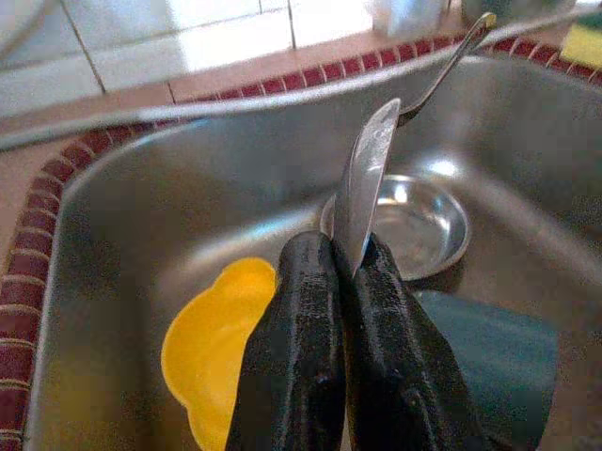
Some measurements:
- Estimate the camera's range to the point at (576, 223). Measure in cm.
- The camera is 33.0cm from the point at (576, 223).
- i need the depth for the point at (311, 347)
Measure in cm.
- Looks like 6.0cm.
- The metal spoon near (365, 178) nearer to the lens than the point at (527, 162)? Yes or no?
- yes
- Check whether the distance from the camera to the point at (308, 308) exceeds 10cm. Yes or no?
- no
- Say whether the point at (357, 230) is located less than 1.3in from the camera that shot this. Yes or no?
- no
